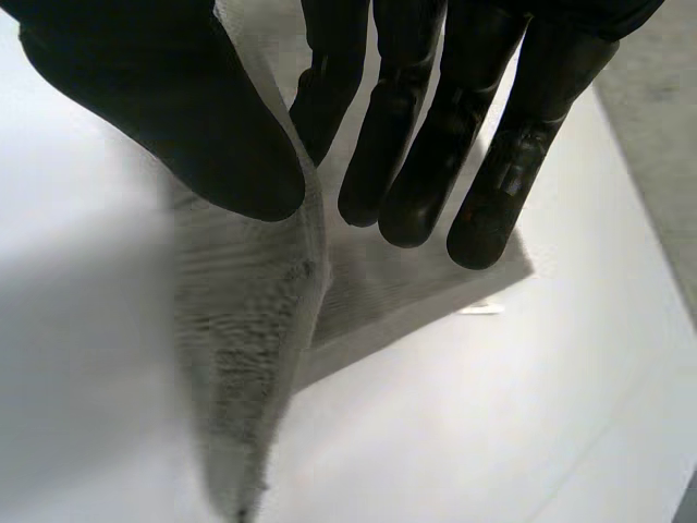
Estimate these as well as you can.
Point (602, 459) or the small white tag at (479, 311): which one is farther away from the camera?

Point (602, 459).

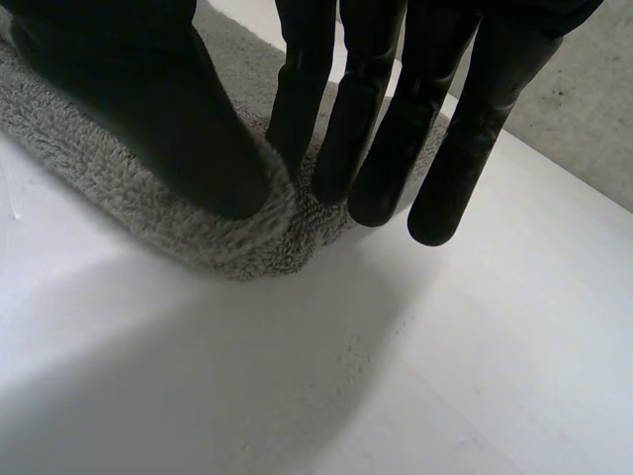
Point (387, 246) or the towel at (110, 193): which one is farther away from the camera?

Point (387, 246).

